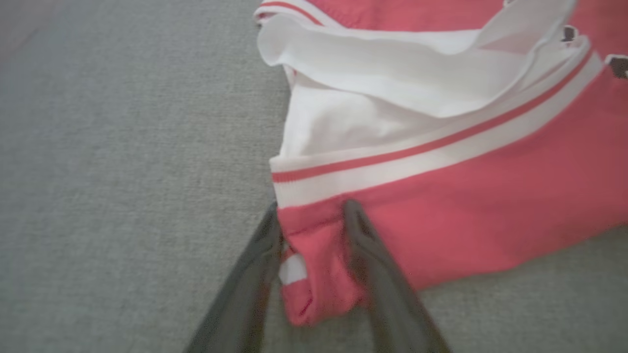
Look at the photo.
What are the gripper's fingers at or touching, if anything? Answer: The corner of the red and white cloth
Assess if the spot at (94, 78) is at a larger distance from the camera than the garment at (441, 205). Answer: Yes
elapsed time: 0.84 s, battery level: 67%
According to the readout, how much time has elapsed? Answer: The elapsed time is 0.84 s.
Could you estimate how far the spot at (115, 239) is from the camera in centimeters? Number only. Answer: 10
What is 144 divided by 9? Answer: 16
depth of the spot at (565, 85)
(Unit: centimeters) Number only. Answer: 9
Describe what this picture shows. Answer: A red and white striped piece of clothing lies on a grey surface, with two dark gripper fingers reaching in at its lower corner.
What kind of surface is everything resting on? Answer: It is a plain grey surface that looks like woven fabric.
